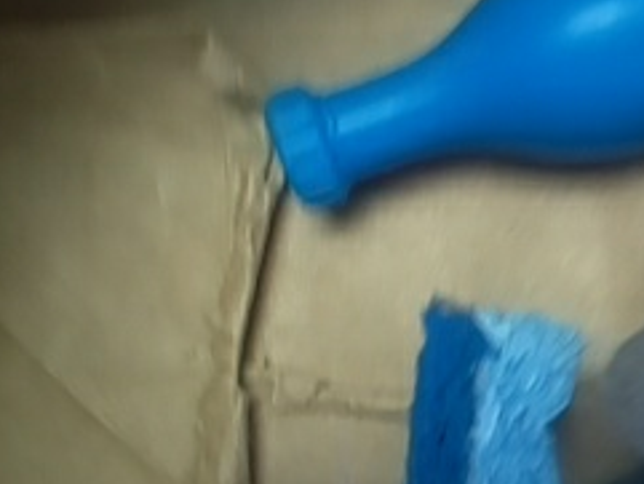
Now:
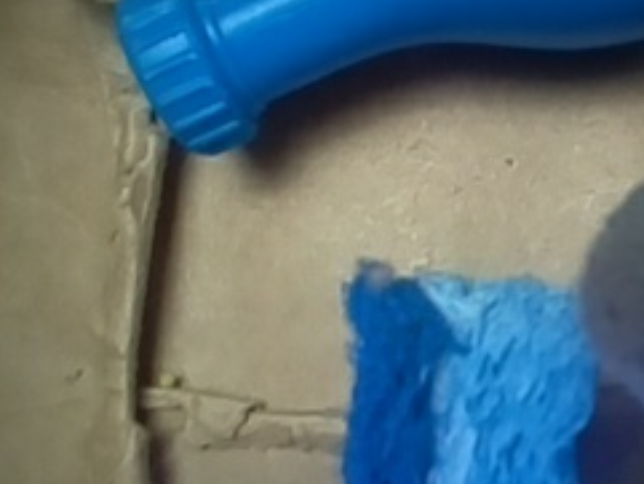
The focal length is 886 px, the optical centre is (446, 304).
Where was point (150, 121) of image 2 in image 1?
[267, 181]
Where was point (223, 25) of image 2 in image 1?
[338, 128]
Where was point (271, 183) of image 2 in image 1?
[343, 227]
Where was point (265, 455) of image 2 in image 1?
[327, 419]
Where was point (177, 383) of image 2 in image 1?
[266, 364]
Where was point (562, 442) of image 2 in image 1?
[551, 416]
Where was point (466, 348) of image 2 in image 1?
[497, 355]
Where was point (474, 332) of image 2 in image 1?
[503, 346]
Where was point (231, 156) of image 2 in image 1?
[316, 207]
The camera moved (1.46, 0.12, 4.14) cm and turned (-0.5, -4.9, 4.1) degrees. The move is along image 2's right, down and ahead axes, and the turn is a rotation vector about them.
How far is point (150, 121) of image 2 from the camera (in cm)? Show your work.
Same point in image 1: (267, 181)
Lens distortion: small
Without the rotation = (267, 181) rotated by (0.5, 4.9, -4.1) degrees = (336, 185)
Disparity in x = 336 - 150 = 186 px
Pixels from centre = 336 - 446 = -110 px
Depth = (focal length * move right - pixels from centre * move ahead) / disparity = (886 * 1.46 - (-110) * 4.14) / 186 = (1293.56 - (-455.4)) / 186 = 1748.96 / 186 = 9.4 cm
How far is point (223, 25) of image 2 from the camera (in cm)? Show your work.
Same point in image 1: (338, 128)
Lens distortion: small
Without the rotation = (338, 128) rotated by (0.5, 4.9, -4.1) degrees = (402, 127)
Disparity in x = 402 - 223 = 179 px
Pixels from centre = 402 - 446 = -44 px
Depth = (focal length * move right - pixels from centre * move ahead) / disparity = (886 * 1.46 - (-44) * 4.14) / 179 = (1293.56 - (-182.16)) / 179 = 1475.72 / 179 = 8.2 cm
